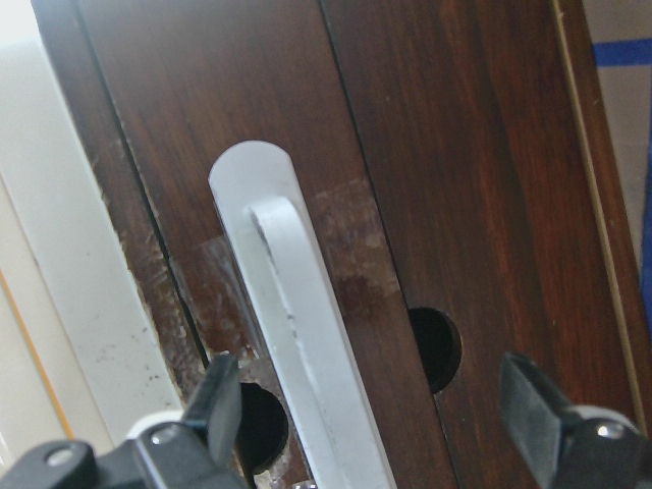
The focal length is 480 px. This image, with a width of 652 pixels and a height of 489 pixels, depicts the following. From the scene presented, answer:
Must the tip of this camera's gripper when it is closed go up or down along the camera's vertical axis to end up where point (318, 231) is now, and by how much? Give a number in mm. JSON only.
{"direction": "up", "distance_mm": 43}

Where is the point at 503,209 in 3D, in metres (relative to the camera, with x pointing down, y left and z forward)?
(-0.014, -0.071, 0.199)

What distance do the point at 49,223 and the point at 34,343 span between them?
0.04 metres

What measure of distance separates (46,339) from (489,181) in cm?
17.6

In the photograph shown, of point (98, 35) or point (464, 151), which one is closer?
point (98, 35)

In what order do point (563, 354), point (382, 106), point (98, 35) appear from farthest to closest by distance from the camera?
point (563, 354) > point (382, 106) > point (98, 35)

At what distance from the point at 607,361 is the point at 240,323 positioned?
0.551 feet

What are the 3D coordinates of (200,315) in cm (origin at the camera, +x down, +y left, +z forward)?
(2.6, 4.7, 16.9)

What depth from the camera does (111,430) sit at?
0.17 meters

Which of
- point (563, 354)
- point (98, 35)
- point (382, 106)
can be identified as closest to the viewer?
point (98, 35)

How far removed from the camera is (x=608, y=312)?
21.6 centimetres

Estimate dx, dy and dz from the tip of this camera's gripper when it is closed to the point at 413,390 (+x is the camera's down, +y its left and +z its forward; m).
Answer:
(0.022, -0.021, 0.034)

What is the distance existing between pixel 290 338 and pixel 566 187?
13.4 centimetres

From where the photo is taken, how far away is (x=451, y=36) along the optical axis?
0.611 feet

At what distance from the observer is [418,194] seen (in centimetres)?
18.8

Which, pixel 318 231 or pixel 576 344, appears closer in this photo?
pixel 318 231

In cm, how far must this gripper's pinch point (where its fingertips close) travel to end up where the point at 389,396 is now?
4.1

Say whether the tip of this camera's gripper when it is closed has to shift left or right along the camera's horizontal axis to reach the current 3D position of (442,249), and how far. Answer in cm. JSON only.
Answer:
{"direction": "right", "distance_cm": 3.3}

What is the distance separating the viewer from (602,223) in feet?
0.69

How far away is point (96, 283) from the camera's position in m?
0.17

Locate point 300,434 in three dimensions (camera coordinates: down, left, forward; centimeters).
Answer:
(7.1, 1.3, 17.7)

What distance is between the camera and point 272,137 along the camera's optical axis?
17.0 centimetres

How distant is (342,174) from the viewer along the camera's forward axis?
0.18 m

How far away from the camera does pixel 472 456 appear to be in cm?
20.5

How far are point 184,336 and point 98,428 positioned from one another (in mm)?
46

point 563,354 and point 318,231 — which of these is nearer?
point 318,231

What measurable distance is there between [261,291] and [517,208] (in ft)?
0.37
